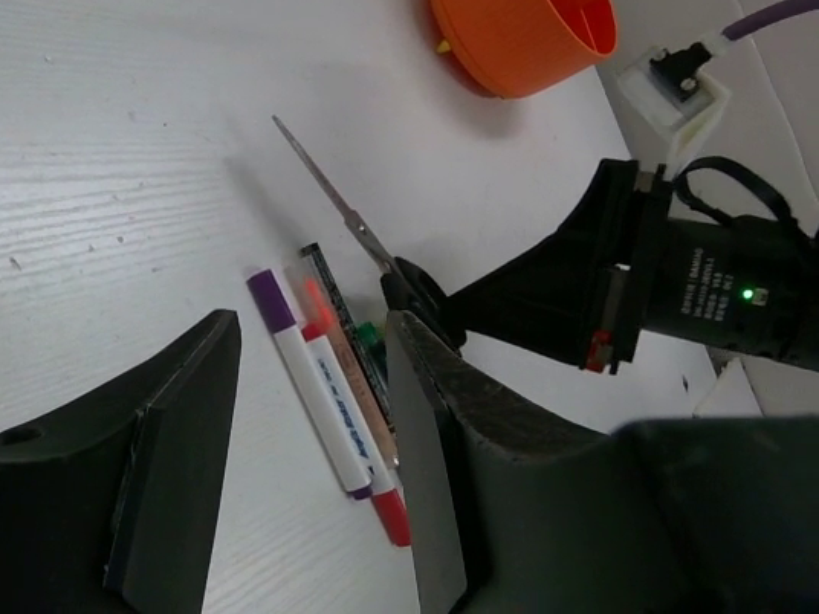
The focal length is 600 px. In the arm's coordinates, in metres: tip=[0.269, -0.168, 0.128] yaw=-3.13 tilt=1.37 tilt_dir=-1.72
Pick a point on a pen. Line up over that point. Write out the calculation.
Pen: at (307, 378)
Going straight down, the gripper lands at: (122, 398)
Offset right in the image ~ 0.087 m
Offset up in the image ~ 0.020 m
Image right, in the arm's axes = (cos(yaw), sin(yaw)) = (cos(-3.13), sin(-3.13)) = (-1.000, -0.012)
Image up, in the arm's axes = (-sin(yaw), cos(yaw)) = (0.012, -1.000)
Move = offset right * image right + offset up * image up = 0.087 * (-1.000, -0.012) + 0.020 * (0.012, -1.000) = (-0.087, -0.021) m
Target = tip + move = (0.269, -0.168) + (-0.087, -0.021) = (0.182, -0.189) m
Distance to move = sqrt((-0.087)**2 + (-0.021)**2) = 0.089 m
Already lined up (within 0.02 m)? 0.089 >= 0.02, so no
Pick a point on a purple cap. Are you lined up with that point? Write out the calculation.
Purple cap: at (263, 286)
Going straight down, the gripper lands at: (122, 398)
Offset right in the image ~ 0.059 m
Offset up in the image ~ 0.060 m
Image right, in the arm's axes = (cos(yaw), sin(yaw)) = (cos(-3.13), sin(-3.13)) = (-1.000, -0.012)
Image up, in the arm's axes = (-sin(yaw), cos(yaw)) = (0.012, -1.000)
Move = offset right * image right + offset up * image up = 0.059 * (-1.000, -0.012) + 0.060 * (0.012, -1.000) = (-0.058, -0.061) m
Target = tip + move = (0.269, -0.168) + (-0.058, -0.061) = (0.211, -0.229) m
Distance to move = sqrt((-0.058)**2 + (-0.061)**2) = 0.084 m
Lined up (within 0.02 m)? 0.084 >= 0.02, so no
